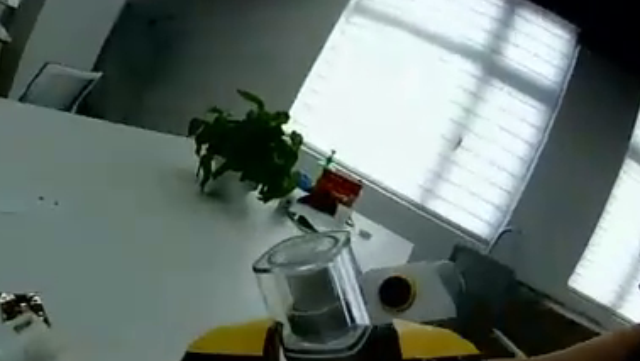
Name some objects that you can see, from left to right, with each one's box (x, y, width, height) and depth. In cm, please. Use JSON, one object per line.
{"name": "office chair", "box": [19, 63, 84, 49], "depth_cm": 102.7}
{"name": "green potted plant", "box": [188, 90, 115, 112], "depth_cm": 103.8}

